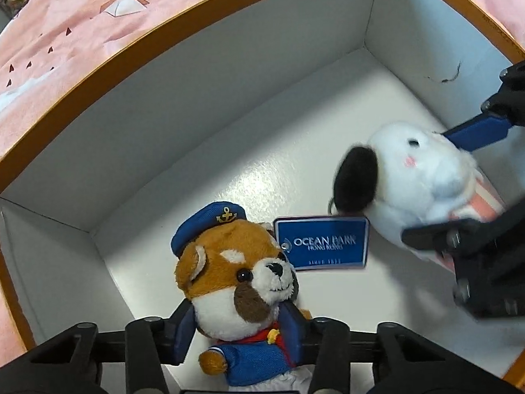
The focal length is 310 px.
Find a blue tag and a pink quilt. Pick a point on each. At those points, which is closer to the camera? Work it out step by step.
Blue tag: at (330, 242), depth ≈ 17.3 cm
Pink quilt: at (88, 8), depth ≈ 30.8 cm
Compare the depths: 17.3 < 30.8
Answer: blue tag
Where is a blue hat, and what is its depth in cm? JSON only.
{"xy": [220, 213], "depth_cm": 14.0}
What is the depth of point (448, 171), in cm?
10.7
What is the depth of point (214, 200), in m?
0.195
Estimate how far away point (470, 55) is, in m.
0.121
